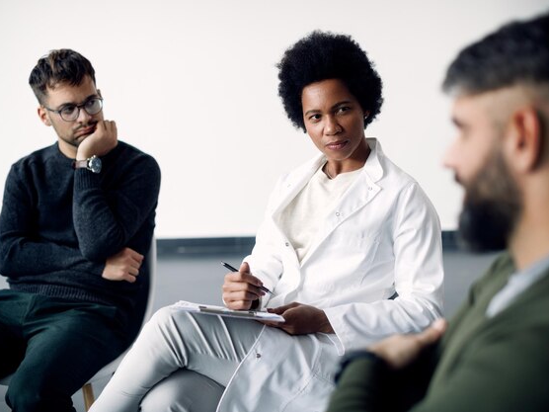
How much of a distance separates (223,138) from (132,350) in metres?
5.38

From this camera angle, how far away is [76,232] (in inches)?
103

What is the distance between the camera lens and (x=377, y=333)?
2090mm

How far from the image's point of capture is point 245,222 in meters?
7.48

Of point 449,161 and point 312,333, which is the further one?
point 312,333

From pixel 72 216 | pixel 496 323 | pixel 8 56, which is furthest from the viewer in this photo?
pixel 8 56

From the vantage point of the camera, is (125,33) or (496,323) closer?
(496,323)

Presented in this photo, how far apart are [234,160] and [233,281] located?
5213mm

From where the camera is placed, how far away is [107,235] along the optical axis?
8.31 ft

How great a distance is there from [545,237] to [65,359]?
1.63 m

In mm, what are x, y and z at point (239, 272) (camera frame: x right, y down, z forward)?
(-106, 200, 2223)

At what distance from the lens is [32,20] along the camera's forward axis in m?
6.97

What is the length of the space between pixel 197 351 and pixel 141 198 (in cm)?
81

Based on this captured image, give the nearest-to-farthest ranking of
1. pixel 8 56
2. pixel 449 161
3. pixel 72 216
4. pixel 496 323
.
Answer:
pixel 496 323, pixel 449 161, pixel 72 216, pixel 8 56

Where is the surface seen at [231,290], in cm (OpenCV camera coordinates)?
(-13, 26, 222)

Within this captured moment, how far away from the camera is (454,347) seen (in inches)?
44.5

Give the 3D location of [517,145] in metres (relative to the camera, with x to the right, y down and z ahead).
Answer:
(0.35, -0.09, 1.06)

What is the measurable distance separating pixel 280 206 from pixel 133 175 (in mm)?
584

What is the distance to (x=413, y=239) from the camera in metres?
2.18

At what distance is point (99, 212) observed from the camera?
256 centimetres

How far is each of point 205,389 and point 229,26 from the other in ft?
18.8

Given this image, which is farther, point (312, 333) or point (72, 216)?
point (72, 216)

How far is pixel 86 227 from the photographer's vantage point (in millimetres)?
2544
